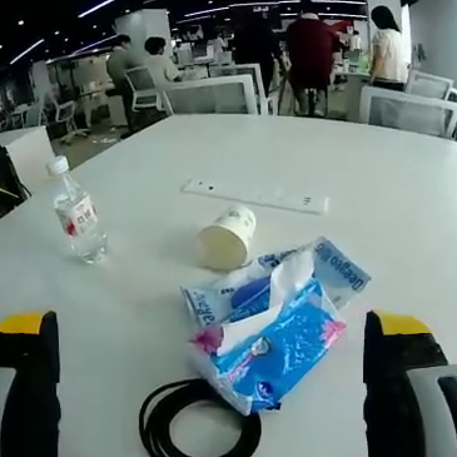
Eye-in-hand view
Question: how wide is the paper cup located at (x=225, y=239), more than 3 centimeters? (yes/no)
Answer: yes

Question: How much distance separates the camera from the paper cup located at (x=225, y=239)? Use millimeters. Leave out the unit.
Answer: 343

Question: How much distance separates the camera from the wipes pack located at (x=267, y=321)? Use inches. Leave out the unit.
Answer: 7.5

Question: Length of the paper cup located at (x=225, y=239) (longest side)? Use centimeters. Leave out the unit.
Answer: 9.7

